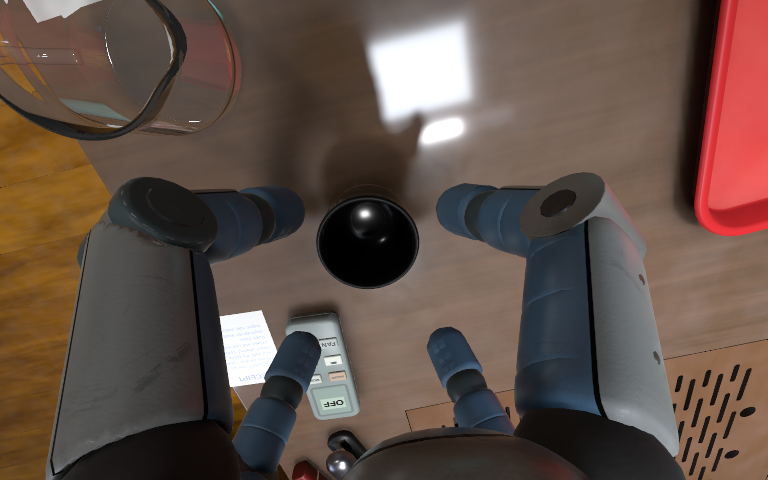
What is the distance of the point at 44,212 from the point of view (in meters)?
0.852

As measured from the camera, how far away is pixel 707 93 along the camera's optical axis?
0.687ft

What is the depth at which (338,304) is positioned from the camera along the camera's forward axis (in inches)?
10.75

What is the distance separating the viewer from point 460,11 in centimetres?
18.8

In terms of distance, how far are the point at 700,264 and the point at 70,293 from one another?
54.89 inches

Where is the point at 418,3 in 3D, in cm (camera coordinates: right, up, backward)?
(2.0, 13.7, -18.6)

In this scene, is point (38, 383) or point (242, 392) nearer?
point (242, 392)

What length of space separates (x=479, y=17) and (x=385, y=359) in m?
0.274

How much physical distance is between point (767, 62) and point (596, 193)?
0.260 meters

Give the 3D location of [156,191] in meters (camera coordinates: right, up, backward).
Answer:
(-0.051, 0.011, -0.072)

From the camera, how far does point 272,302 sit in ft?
0.883

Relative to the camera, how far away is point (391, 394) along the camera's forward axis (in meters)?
0.322

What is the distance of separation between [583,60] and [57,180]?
3.740ft

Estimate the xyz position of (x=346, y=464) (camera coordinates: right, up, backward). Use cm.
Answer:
(-3.7, -22.1, -31.6)

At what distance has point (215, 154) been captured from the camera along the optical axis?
0.217m

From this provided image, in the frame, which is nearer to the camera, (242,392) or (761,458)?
(242,392)

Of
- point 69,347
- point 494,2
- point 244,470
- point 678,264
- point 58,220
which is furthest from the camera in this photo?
point 58,220

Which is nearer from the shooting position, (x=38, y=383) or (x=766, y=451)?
(x=766, y=451)

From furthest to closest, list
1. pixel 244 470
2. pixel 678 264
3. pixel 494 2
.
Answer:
1. pixel 678 264
2. pixel 494 2
3. pixel 244 470

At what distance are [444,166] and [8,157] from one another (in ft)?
3.705

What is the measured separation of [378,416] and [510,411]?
14.0 centimetres

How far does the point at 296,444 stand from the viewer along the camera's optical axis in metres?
0.349

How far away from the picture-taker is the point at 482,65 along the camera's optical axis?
7.91 inches
